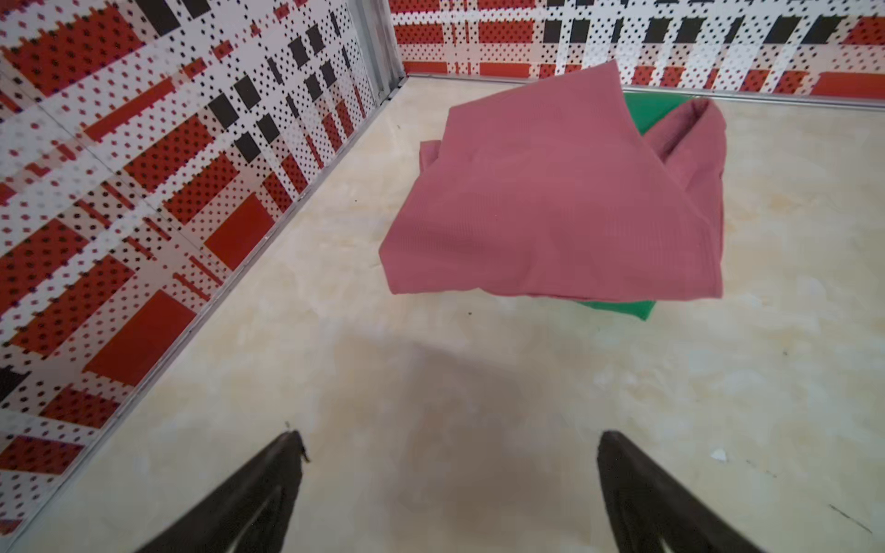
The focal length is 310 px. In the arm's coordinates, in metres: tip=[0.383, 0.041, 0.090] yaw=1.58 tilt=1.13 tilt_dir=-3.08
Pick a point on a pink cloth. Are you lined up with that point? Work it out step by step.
Pink cloth: pixel (554, 204)
Going straight down, the gripper lands at: (462, 483)
Error right in the image ≈ 0.058 m
Error up in the image ≈ 0.108 m
Image right, in the arm's axes = (cos(yaw), sin(yaw)) = (cos(1.58), sin(1.58)) = (-0.009, 1.000)
Image up, in the arm's axes = (-sin(yaw), cos(yaw)) = (-1.000, -0.009)
Move = error right * image right + error up * image up = 0.058 * (-0.009, 1.000) + 0.108 * (-1.000, -0.009) = (-0.109, 0.057) m
Goal = tip + move = (0.383, 0.041) + (-0.109, 0.057) = (0.274, 0.098) m
Length of the move = sqrt((-0.109)^2 + 0.057^2) = 0.123 m
Lined up (within 0.02 m)? 0.123 >= 0.02, so no
